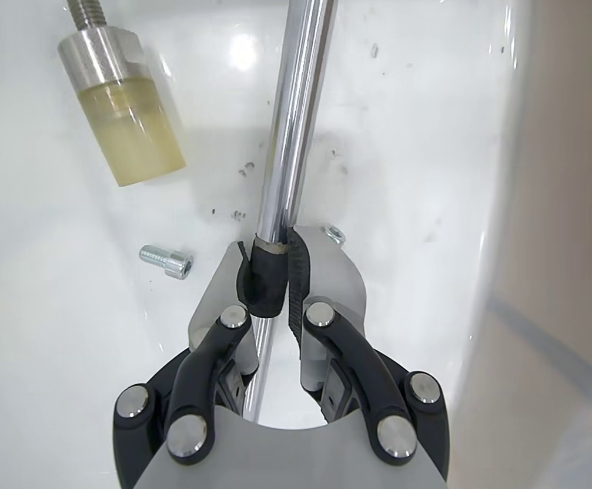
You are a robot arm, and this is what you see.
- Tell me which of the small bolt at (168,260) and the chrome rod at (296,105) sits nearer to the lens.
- Closer: the chrome rod
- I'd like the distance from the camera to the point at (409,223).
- Roughly 13.1 cm.
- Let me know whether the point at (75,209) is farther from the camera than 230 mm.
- No
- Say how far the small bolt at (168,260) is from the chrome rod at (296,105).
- It comes to 8.5 cm.
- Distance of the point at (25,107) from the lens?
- 10.2 cm.
